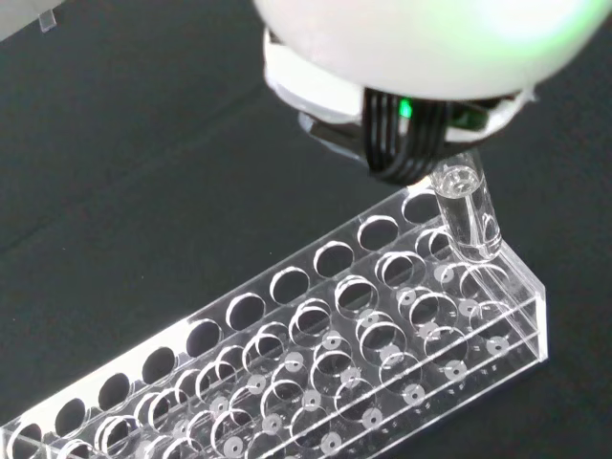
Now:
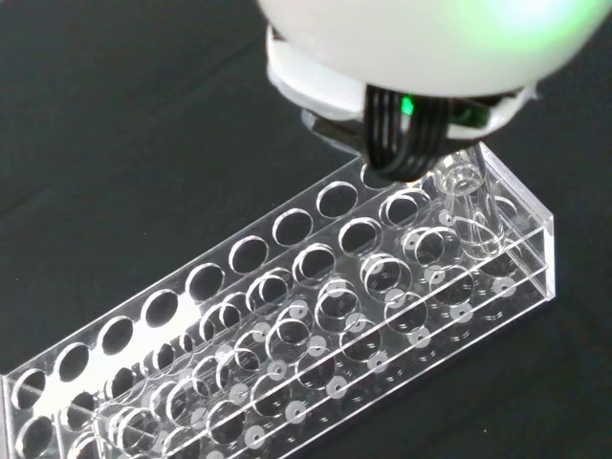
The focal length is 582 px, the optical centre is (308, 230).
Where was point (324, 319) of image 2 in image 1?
[320, 378]
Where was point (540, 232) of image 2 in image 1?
[533, 302]
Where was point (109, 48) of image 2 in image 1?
[113, 89]
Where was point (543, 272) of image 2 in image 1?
[536, 336]
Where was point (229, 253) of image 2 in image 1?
[226, 310]
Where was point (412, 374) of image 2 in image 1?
[408, 430]
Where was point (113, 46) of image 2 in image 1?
[117, 87]
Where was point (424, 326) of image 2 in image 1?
[419, 385]
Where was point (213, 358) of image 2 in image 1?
[208, 413]
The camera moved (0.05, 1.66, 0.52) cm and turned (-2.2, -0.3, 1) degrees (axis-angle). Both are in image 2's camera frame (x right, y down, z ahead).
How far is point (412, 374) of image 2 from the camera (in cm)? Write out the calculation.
In image 1: (408, 430)
Lens distortion: small
With the camera's turn undone = (408, 430) rotated by (2.2, 0.3, -1) degrees = (413, 404)
Parallax in y = 404 - 374 = 30 px
Pixels from centre = 404 - 230 = 174 px
Depth = (focal length × move down - pixels from centre × move ahead) / parallax = (582 × 1.66 - 174 × 0.52) / 30 = (966.12 - 90.48) / 30 = 875.64 / 30 = 29.2 cm
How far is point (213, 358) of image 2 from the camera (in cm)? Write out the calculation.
In image 1: (208, 413)
Lens distortion: small
With the camera's turn undone = (208, 413) rotated by (2.2, 0.3, -1) degrees = (215, 390)
Parallax in y = 390 - 358 = 32 px
Pixels from centre = 390 - 230 = 160 px
Depth = (focal length × move down - pixels from centre × move ahead) / parallax = (582 × 1.66 - 160 × 0.52) / 32 = (966.12 - 83.2) / 32 = 882.92 / 32 = 27.6 cm
